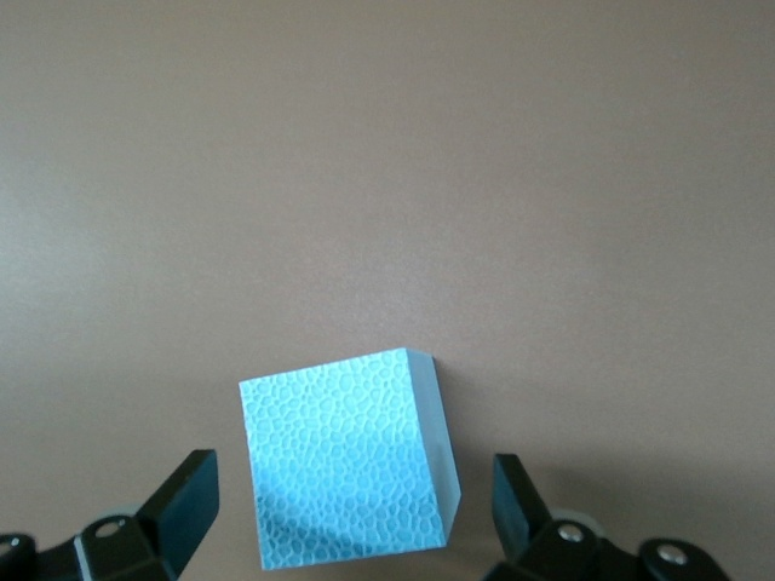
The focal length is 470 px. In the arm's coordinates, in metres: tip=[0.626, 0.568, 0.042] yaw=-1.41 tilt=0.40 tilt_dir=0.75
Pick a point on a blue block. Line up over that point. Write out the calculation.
Blue block: pixel (354, 462)
Spot straight below the gripper: (359, 462)
Error right in the image ≈ 0.003 m
Error up in the image ≈ 0.002 m
Image right, in the arm's axes = (cos(yaw), sin(yaw)) = (cos(-1.41), sin(-1.41)) = (0.160, -0.987)
Image up, in the arm's axes = (-sin(yaw), cos(yaw)) = (0.987, 0.160)
Move = error right × image right + error up × image up = 0.003 × (0.160, -0.987) + 0.002 × (0.987, 0.160) = (0.002, -0.003) m
Target = tip + move = (0.626, 0.568) + (0.002, -0.003) = (0.628, 0.565) m
Length of the move = √(0.002² + (-0.003)²) = 0.004 m
Lined up to begin with (within 0.02 m)? 0.004 < 0.02, so yes
